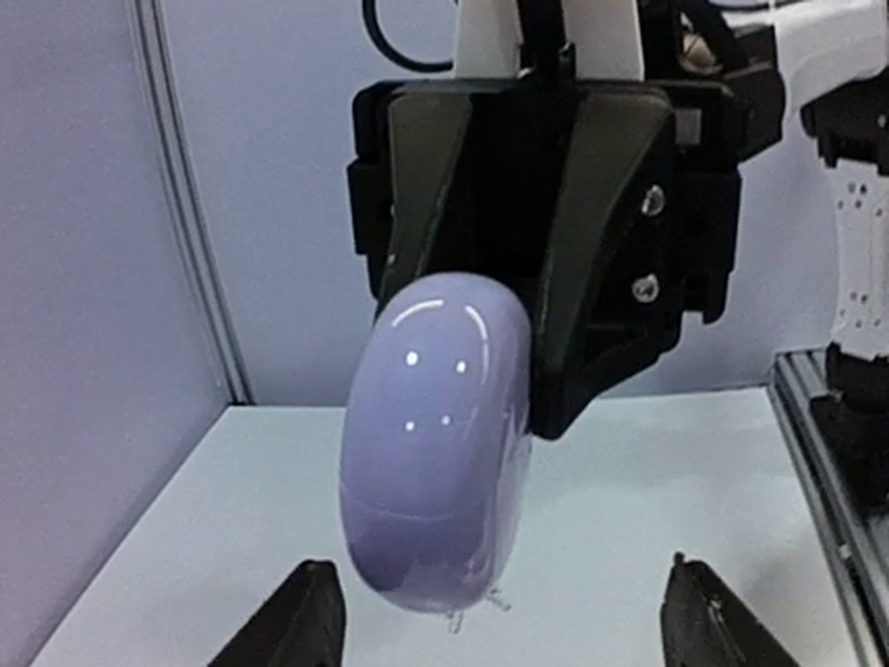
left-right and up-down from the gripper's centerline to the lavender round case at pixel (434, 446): 1 cm to the left, 3 cm up
